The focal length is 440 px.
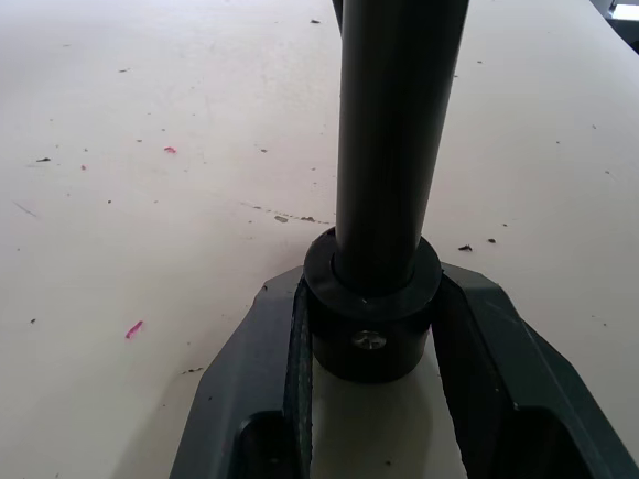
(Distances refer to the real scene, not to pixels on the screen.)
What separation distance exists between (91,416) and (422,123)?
0.089 m

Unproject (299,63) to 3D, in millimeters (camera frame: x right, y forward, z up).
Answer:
(-11, 218, 89)

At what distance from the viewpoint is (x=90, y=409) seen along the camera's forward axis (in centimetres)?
9.4

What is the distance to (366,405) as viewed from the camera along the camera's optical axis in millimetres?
95

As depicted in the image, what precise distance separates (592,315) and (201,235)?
11.1 cm

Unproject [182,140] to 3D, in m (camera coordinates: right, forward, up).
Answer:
(-0.054, 0.170, 0.039)

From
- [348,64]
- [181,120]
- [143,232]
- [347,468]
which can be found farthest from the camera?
[181,120]

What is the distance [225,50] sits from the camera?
0.226 m

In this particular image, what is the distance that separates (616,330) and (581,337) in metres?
0.011

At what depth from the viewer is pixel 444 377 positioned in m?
0.083

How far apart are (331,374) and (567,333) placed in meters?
0.060

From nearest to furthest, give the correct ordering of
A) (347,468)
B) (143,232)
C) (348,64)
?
(348,64) → (347,468) → (143,232)

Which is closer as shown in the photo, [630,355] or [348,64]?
[348,64]

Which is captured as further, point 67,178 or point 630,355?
point 67,178

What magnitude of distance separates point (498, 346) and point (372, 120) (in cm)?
3.9

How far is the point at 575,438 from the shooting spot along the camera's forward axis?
0.058 metres

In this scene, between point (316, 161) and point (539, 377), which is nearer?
point (539, 377)

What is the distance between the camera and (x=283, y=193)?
14.7 cm

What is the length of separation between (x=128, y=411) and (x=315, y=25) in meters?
0.228

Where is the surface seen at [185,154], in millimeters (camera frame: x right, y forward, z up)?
(-50, 163, 32)

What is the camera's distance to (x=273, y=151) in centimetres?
16.4

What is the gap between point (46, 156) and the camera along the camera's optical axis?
0.525ft

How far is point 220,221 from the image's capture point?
136 mm
